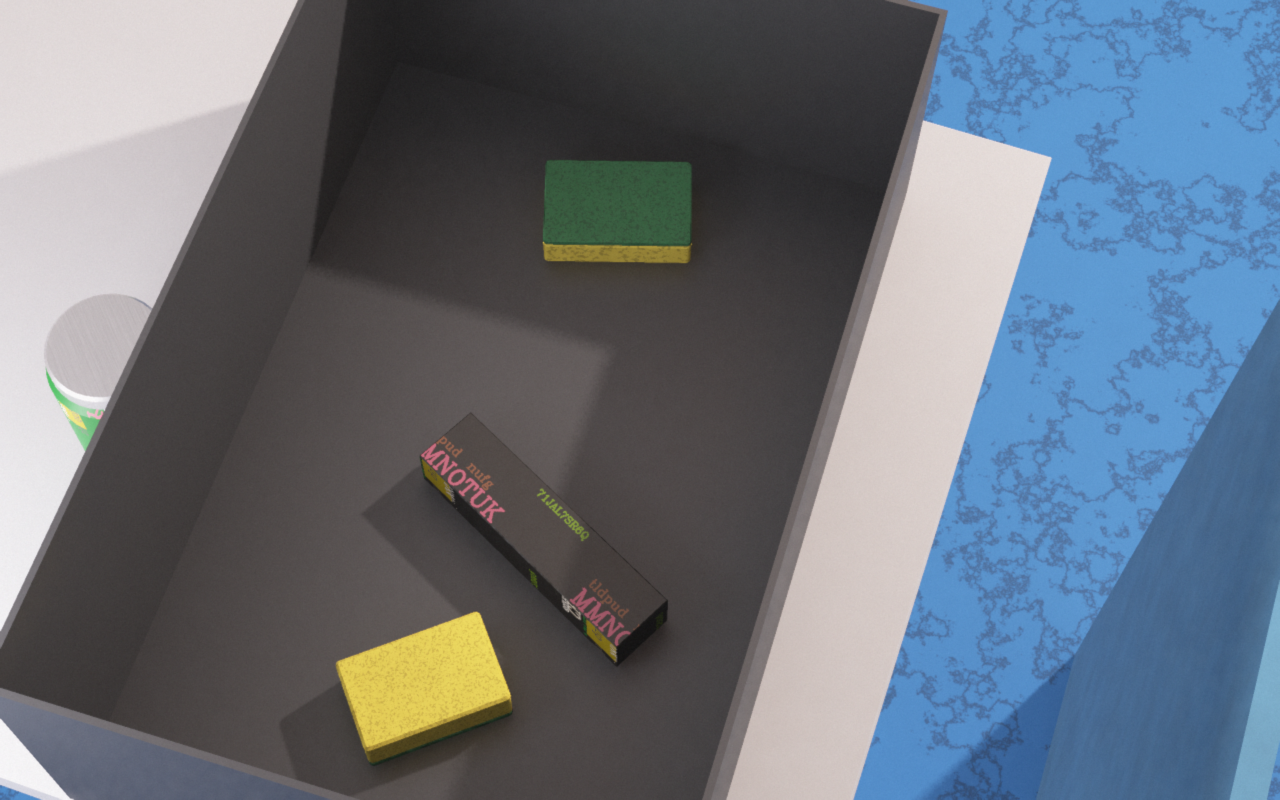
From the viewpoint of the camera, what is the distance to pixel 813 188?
154.0cm

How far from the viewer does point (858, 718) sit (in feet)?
4.478

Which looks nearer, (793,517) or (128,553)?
(793,517)

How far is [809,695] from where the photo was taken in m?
1.372

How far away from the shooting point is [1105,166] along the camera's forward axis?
266.6cm

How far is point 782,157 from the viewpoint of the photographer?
154.3 centimetres

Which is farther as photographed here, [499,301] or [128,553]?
[499,301]

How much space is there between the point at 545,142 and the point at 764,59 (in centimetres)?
19.7

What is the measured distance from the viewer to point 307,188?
57.38 inches

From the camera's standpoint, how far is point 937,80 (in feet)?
8.934

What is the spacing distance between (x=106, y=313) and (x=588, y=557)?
34.4 centimetres

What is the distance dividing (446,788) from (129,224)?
487 millimetres

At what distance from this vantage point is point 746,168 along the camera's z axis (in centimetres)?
154.8

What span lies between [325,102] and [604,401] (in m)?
0.282

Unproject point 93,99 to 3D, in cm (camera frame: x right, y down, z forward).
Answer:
(-41.0, -22.5, 157.4)

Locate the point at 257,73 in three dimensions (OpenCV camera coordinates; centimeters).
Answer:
(-28.9, -24.7, 158.6)

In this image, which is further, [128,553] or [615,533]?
[615,533]
